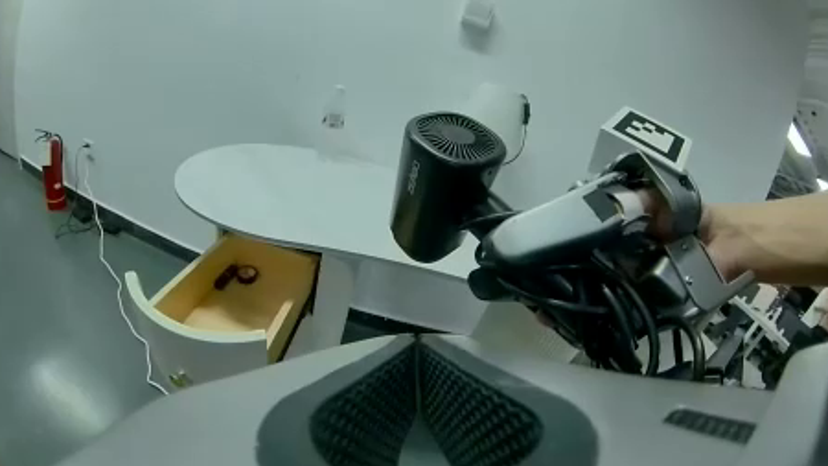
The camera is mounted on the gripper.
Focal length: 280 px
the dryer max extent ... 12 cm.
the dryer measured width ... 7 cm.
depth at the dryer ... 18 cm.
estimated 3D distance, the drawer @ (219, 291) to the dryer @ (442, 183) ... 61 cm.
